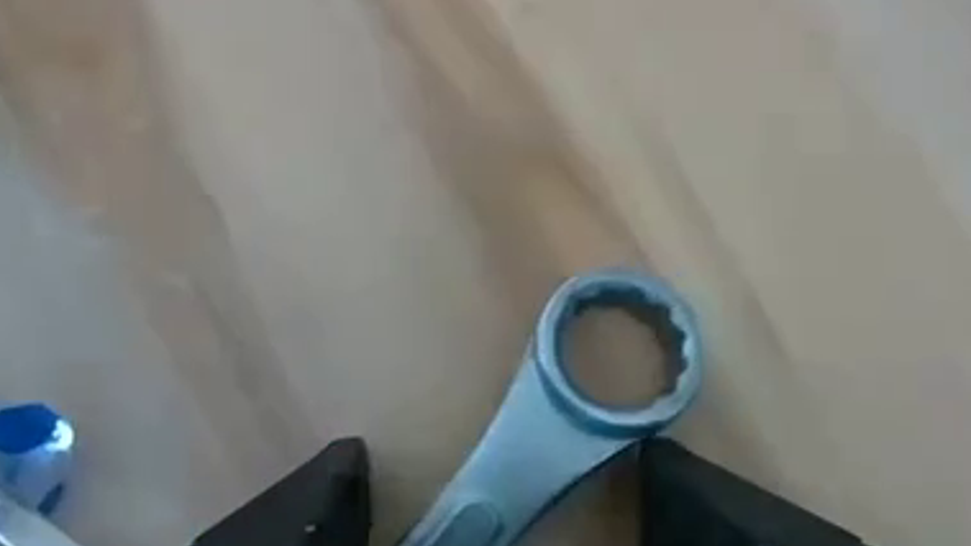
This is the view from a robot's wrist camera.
If the end effector should aim straight at the silver wrench at column 611, row 362, what in-plane move is needed (mm)? Spell it out. -> right thirteen millimetres; up fourteen millimetres
Guess how far the silver wrench at column 611, row 362 is from the lens. Give it in mm. Spell it out. -> one hundred ten millimetres
